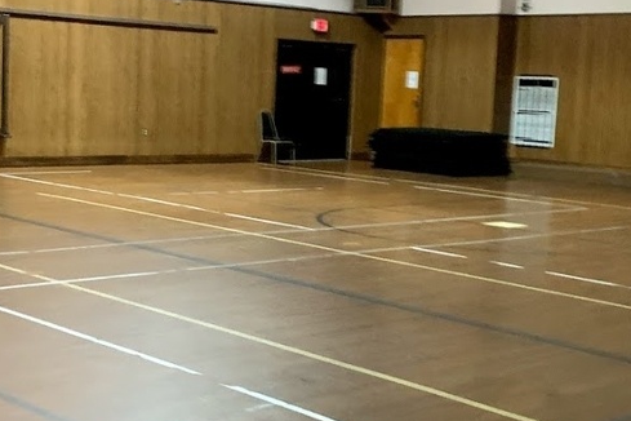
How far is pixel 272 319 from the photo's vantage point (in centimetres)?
476

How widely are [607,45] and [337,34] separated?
3.60 meters

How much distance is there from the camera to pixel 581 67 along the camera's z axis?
44.1 ft

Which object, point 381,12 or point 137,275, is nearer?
point 137,275

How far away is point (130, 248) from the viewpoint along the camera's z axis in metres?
6.48

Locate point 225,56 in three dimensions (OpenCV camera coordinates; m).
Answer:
(-1.12, -1.91, 13.53)

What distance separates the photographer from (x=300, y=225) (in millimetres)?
7917

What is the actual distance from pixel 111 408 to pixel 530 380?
1.52 meters

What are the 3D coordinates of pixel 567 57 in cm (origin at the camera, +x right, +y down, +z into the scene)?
(311, -189, 1361)

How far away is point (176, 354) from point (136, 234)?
308 cm

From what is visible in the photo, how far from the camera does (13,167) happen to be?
38.4 ft

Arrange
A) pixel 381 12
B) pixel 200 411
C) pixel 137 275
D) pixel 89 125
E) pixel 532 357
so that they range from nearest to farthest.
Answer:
1. pixel 200 411
2. pixel 532 357
3. pixel 137 275
4. pixel 89 125
5. pixel 381 12

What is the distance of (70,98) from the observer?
39.8 feet

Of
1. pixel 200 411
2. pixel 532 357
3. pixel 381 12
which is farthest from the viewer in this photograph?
pixel 381 12

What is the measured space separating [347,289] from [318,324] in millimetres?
829

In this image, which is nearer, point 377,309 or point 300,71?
point 377,309

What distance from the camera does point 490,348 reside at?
14.6ft

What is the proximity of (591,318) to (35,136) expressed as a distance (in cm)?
818

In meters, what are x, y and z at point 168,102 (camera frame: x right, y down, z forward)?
(-1.76, -1.28, 13.03)

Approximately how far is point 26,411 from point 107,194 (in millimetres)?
6251

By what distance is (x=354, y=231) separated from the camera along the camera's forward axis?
771 cm

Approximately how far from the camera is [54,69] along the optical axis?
39.1ft

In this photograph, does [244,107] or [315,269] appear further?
[244,107]
